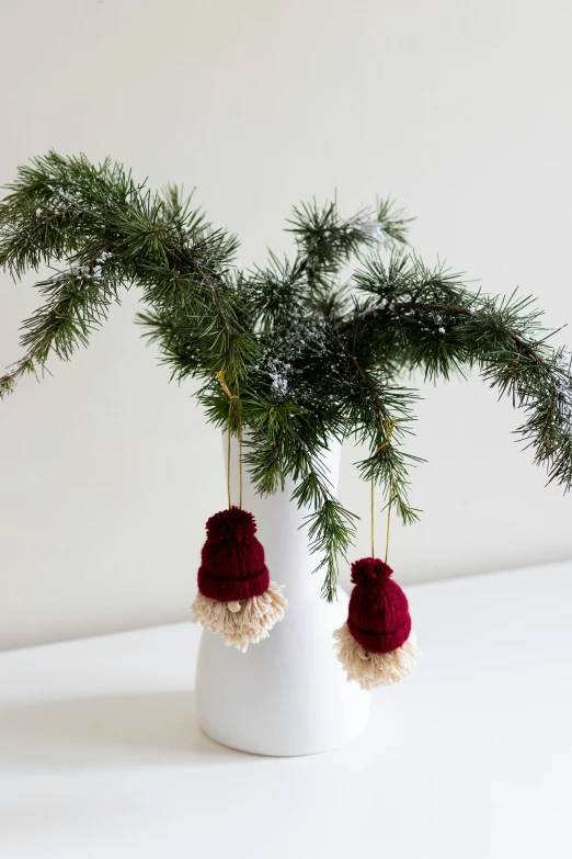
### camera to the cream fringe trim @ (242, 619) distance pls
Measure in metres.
0.927 m.

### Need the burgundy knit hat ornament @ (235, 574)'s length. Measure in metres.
About 0.195 m, I think.

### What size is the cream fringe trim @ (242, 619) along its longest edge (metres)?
0.063 m or so.

